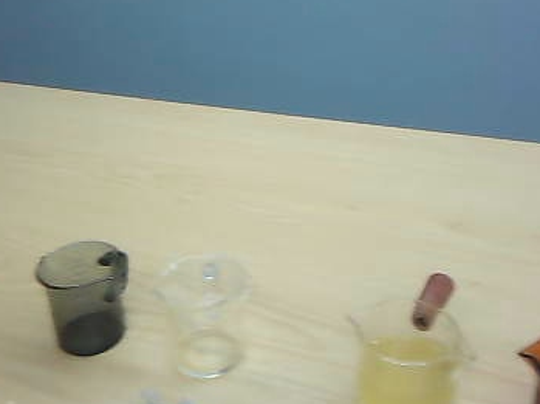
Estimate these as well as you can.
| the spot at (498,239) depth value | 0.609 metres |
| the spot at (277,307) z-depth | 0.540 metres |
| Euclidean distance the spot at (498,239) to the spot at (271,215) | 0.198 metres |
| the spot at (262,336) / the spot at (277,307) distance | 0.034 metres |
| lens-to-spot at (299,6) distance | 1.195 metres |
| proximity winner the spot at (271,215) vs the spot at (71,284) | the spot at (71,284) |
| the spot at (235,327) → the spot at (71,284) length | 0.122 metres |
